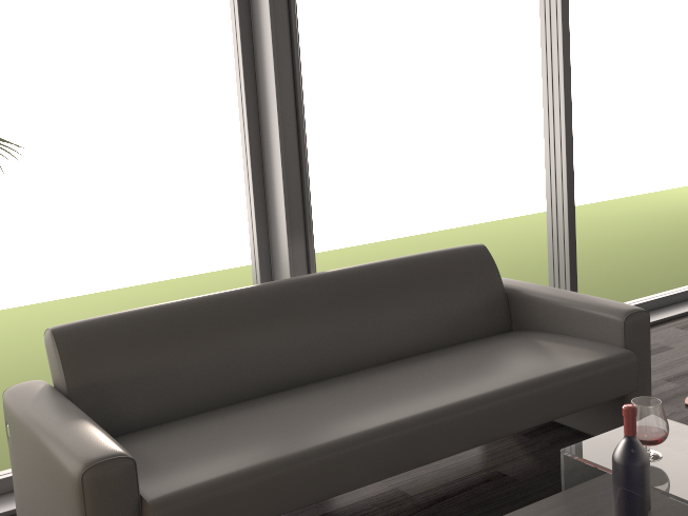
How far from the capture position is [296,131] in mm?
3738

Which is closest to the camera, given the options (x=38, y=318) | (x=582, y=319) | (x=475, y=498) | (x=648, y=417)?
(x=648, y=417)

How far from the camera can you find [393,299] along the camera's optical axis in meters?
3.52

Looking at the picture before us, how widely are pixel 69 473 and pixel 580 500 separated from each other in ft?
4.41

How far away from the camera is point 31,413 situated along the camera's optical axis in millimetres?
2719

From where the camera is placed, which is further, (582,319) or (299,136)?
(299,136)

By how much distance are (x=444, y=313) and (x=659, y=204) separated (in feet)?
20.3

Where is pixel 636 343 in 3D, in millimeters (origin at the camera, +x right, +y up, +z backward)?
(1051, -307, -3343)

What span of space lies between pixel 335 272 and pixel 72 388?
1054mm

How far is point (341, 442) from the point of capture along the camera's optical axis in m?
2.65

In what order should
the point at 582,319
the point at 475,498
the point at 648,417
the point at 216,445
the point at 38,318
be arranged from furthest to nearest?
the point at 38,318, the point at 582,319, the point at 475,498, the point at 216,445, the point at 648,417

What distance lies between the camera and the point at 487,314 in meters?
3.74

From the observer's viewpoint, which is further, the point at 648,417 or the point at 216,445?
the point at 216,445

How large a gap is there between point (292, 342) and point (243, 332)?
0.19 metres

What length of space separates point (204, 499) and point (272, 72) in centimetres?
182

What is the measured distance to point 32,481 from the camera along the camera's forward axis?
2719 millimetres

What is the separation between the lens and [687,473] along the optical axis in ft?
8.00

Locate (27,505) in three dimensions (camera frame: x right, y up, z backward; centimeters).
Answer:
(-94, -73, -282)

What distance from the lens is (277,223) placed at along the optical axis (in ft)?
12.5

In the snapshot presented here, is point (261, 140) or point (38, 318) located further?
point (38, 318)

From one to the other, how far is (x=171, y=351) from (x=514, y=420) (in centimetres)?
113

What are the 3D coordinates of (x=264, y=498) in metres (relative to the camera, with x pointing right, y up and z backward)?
(-0.21, -0.64, -2.51)

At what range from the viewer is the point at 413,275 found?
3.61 m
